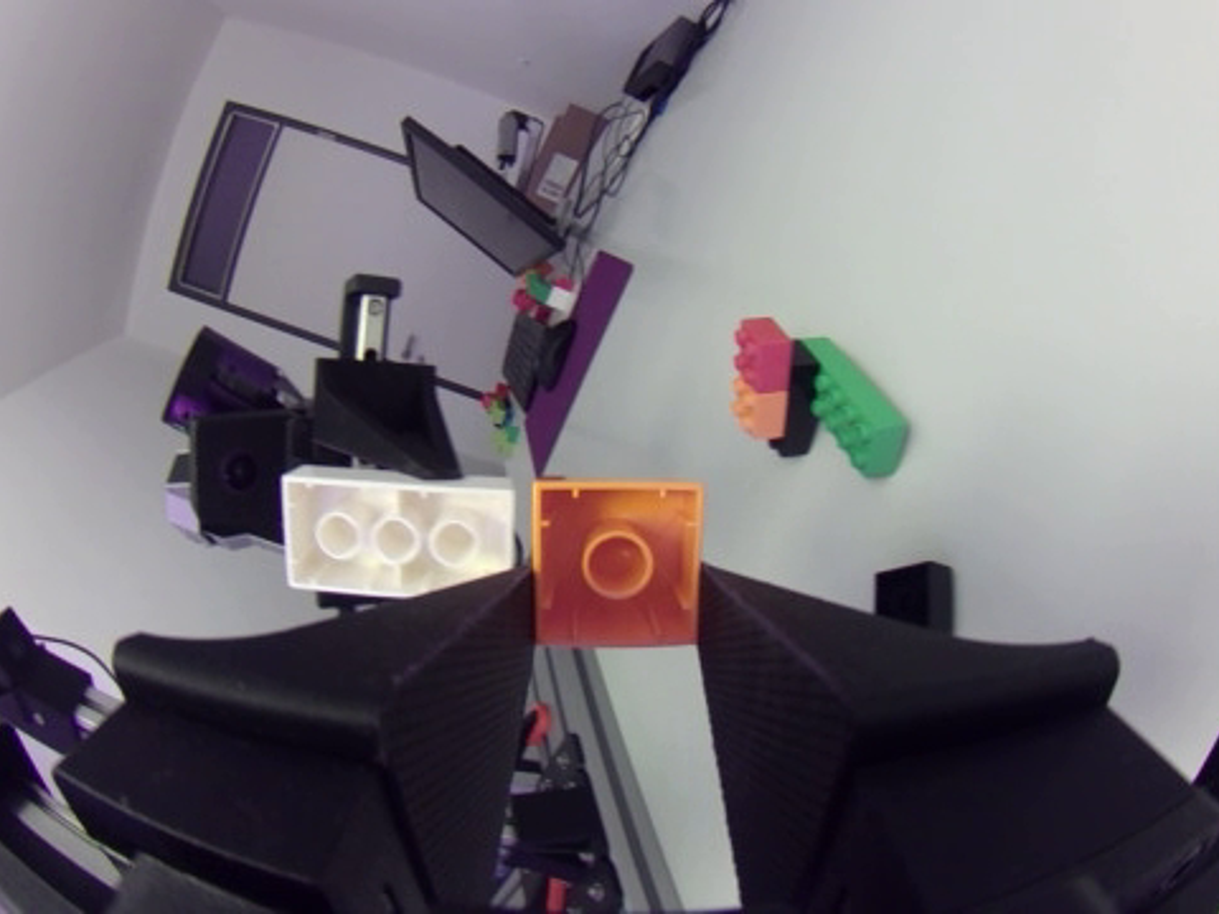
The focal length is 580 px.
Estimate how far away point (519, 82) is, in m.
2.01
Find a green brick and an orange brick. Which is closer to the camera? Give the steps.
Green brick: pixel (854, 410), depth ≈ 27.1 cm
Orange brick: pixel (615, 524), depth ≈ 10.0 cm
Compare the depths: 10.0 < 27.1
Closer to the camera: orange brick
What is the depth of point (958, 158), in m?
0.28
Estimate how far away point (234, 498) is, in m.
0.20
